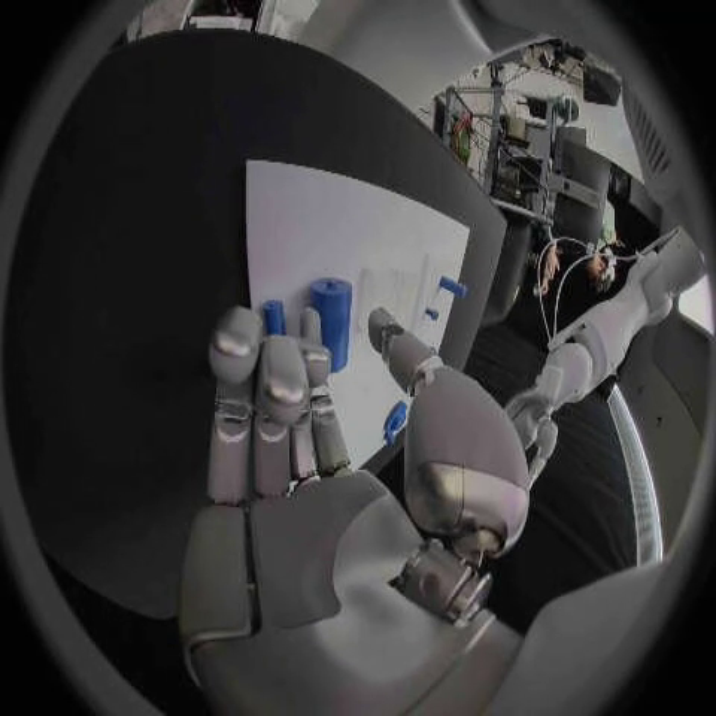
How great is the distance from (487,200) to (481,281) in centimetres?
20.3

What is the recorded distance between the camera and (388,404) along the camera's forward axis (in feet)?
1.116

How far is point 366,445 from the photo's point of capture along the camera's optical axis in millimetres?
344

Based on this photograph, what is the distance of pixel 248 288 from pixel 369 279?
0.365 ft

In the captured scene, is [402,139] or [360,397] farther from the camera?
[360,397]

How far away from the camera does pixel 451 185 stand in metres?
0.219

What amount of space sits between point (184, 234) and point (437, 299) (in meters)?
0.325

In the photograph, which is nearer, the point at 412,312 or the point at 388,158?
the point at 388,158

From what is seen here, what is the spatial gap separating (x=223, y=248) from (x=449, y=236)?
0.289 metres

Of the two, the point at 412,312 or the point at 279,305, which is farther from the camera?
the point at 412,312

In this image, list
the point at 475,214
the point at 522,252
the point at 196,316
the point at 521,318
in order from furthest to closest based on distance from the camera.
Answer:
the point at 521,318, the point at 522,252, the point at 475,214, the point at 196,316

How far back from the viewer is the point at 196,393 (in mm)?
124

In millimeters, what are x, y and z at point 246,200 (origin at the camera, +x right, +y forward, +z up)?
(-64, 97, 75)

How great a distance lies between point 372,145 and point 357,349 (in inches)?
6.34

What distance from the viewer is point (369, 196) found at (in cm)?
14.9

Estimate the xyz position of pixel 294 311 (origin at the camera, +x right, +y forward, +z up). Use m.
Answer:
(-0.045, 0.151, 0.029)

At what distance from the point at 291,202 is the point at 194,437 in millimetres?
168

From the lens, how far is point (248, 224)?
103 millimetres

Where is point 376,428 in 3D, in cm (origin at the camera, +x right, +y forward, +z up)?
(4.3, 34.6, -10.3)

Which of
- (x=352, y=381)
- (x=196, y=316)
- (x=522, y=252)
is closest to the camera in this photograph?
(x=196, y=316)

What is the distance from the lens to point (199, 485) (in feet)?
0.492

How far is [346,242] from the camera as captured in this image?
0.508 feet

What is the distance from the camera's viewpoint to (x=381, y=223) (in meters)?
0.168
